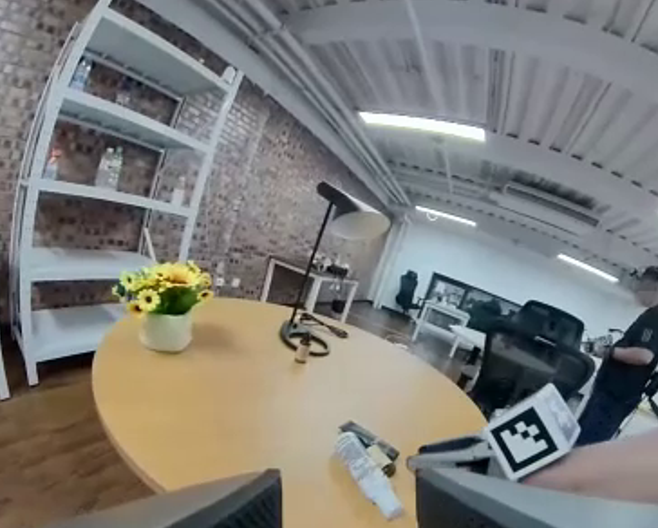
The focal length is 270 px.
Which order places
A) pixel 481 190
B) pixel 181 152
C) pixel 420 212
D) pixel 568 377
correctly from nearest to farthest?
pixel 568 377 → pixel 181 152 → pixel 481 190 → pixel 420 212

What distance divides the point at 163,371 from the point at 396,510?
45.2 centimetres

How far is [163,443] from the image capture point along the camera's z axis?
276 millimetres

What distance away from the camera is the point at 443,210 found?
18.081 ft

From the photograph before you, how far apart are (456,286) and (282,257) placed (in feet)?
11.53

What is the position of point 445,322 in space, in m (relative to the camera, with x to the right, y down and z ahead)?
(2.314, 1.099, 5.045)

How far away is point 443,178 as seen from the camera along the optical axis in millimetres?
4516

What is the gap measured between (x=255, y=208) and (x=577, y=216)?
13.917ft

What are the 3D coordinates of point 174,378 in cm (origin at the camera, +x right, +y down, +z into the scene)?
(-28.2, 19.2, 42.8)

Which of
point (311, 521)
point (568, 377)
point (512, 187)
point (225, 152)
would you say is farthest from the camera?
point (512, 187)

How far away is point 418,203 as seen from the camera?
5.64m

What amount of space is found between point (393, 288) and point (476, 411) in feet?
16.81

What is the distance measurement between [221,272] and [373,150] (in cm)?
258.6

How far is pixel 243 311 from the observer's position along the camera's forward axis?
0.91m

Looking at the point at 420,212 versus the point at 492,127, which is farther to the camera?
the point at 420,212

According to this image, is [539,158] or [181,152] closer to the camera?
[181,152]

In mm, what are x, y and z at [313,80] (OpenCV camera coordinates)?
(-175, -1905, 2718)

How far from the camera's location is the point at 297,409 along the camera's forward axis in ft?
1.48

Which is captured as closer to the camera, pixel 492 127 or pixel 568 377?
pixel 568 377

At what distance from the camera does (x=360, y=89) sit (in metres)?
3.20

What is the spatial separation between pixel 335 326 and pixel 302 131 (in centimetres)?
293.2

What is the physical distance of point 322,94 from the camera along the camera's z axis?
2876mm

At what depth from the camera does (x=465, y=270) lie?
203.89 inches
